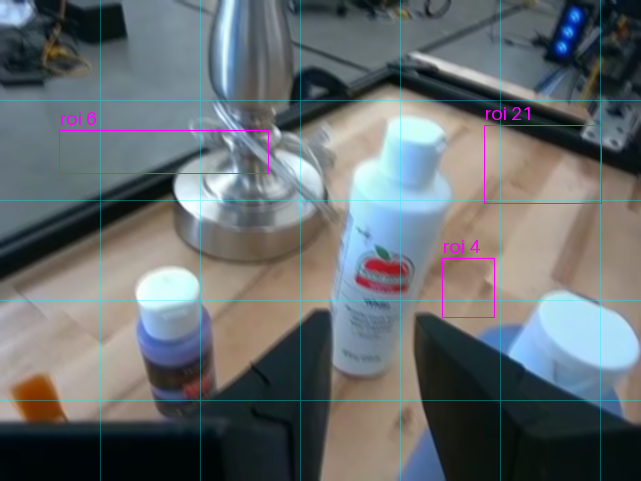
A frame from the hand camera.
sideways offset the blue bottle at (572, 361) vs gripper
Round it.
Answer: Right: 2 inches.
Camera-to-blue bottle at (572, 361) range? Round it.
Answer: Approximately 4 inches.
